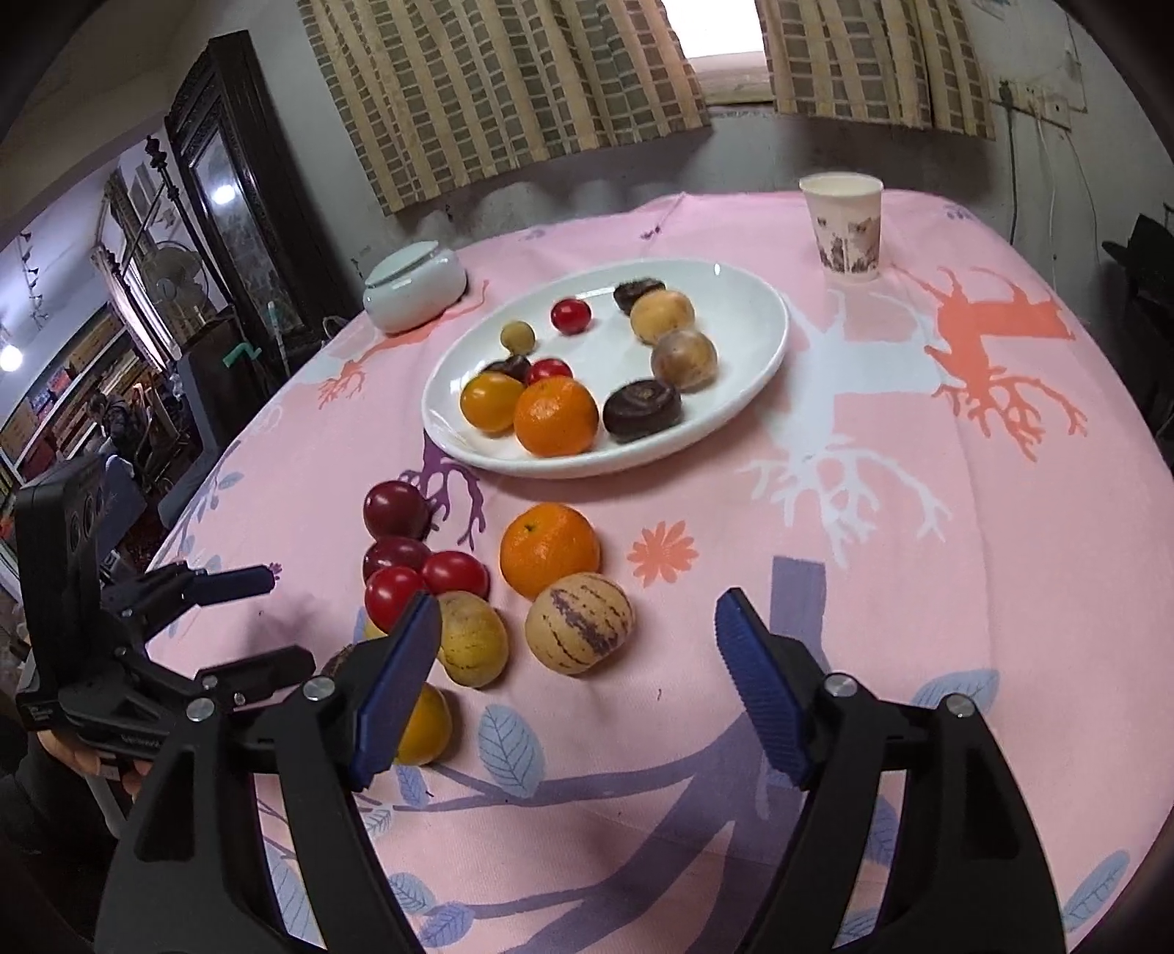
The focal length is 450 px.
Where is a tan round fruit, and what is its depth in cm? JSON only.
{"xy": [580, 617], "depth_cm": 15.0}
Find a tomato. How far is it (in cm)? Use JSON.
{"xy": [393, 588], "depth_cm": 17.8}
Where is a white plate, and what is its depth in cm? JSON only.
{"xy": [743, 316], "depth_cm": 28.9}
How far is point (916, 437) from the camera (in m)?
0.183
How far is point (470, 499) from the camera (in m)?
0.252
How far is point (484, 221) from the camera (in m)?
1.086
